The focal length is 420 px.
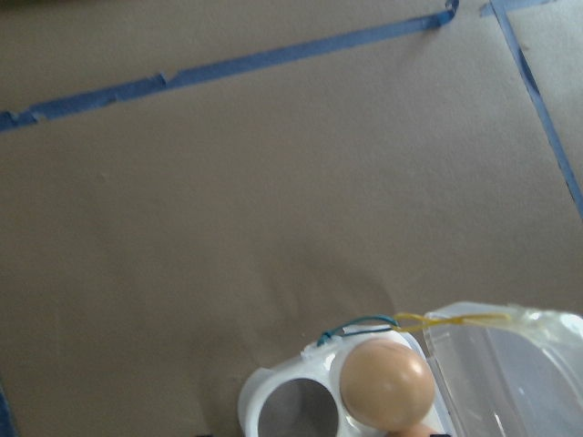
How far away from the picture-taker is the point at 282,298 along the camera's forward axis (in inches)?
9.77

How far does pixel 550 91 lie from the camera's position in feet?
1.116

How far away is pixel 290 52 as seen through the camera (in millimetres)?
277

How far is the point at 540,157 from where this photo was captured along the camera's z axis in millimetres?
325

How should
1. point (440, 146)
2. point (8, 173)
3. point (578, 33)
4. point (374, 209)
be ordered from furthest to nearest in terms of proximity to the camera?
point (578, 33)
point (440, 146)
point (374, 209)
point (8, 173)

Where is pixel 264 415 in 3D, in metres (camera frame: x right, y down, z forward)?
(-0.015, 0.107, 0.232)

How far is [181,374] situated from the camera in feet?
0.739

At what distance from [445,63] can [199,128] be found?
190mm

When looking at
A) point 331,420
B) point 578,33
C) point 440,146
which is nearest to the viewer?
point 331,420

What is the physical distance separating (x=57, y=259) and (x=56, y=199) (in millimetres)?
31

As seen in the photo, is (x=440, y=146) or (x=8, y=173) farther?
(x=440, y=146)

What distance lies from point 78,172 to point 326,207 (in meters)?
0.143

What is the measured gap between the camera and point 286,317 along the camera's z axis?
247 millimetres

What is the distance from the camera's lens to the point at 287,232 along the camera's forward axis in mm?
256

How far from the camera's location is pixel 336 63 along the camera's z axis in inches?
11.24

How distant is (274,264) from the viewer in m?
0.250

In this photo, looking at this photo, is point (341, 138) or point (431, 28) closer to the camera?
point (341, 138)

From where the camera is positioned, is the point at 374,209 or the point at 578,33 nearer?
the point at 374,209

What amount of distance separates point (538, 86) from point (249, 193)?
0.836 ft

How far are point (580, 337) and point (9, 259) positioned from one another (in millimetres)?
248

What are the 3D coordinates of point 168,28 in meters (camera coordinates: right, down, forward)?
(-0.074, -0.116, 0.255)

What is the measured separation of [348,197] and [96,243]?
15.0 cm

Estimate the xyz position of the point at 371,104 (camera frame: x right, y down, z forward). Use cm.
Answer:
(5.4, -7.9, 28.8)
